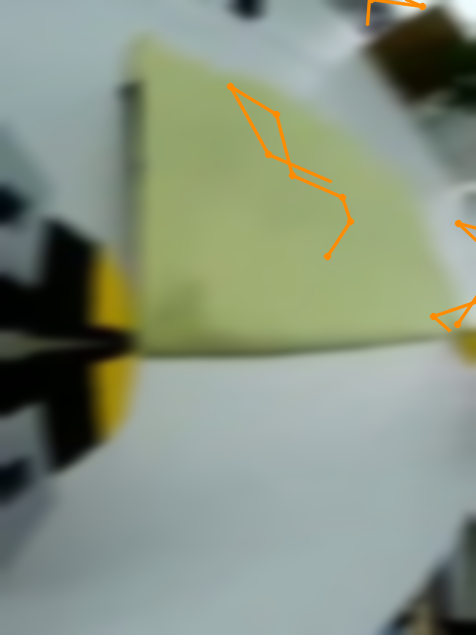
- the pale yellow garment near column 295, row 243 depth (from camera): 20.0 cm
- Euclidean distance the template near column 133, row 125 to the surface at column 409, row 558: 32.1 cm
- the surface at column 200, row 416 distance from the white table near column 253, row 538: 5.8 cm
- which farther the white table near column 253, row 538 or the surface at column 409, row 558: the surface at column 409, row 558
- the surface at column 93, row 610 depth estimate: 8.4 cm
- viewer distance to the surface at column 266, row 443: 15.1 cm
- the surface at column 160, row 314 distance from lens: 13.7 cm
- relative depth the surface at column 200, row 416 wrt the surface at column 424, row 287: -16.6 cm
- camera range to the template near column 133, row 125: 16.3 cm
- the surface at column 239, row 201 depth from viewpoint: 18.0 cm
